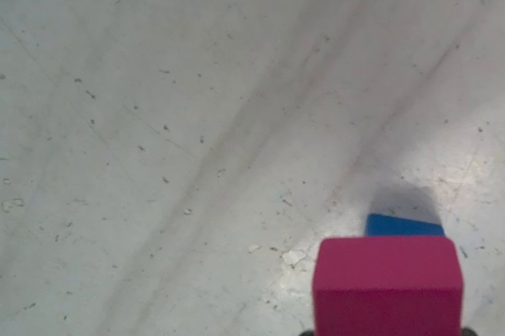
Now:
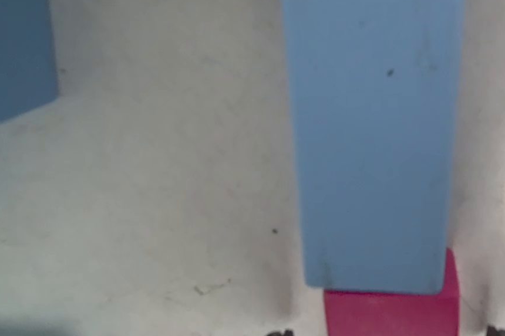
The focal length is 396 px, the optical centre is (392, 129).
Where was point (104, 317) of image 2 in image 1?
out of view
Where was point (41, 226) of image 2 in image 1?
out of view
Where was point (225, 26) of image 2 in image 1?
out of view
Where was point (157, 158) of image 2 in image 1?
out of view
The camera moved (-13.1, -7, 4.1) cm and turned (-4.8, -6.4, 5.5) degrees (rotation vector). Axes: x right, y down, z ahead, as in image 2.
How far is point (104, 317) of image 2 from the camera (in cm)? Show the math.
In image 1: out of view, so can't triangulate
Depth by eye ≈ 10.6 cm
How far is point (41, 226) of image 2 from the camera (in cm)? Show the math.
In image 1: out of view, so can't triangulate
Depth by eye ≈ 9.6 cm
